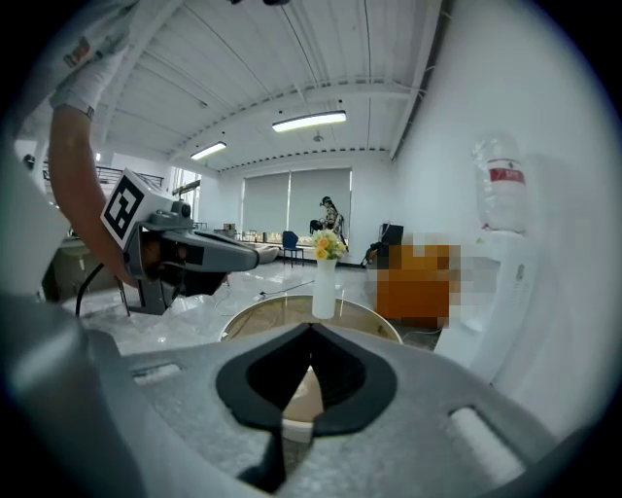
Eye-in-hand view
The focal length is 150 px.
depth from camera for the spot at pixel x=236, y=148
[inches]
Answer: It's 122.5 in away.
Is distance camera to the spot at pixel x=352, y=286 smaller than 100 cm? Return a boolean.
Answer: False
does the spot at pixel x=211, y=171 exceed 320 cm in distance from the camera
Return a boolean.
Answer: True
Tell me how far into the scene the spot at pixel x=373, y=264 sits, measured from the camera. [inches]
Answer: Around 85.2 in.
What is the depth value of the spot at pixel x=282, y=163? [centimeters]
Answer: Looks like 391.8 cm.
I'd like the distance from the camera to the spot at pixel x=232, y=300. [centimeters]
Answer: It's roughly 152.8 cm from the lens.
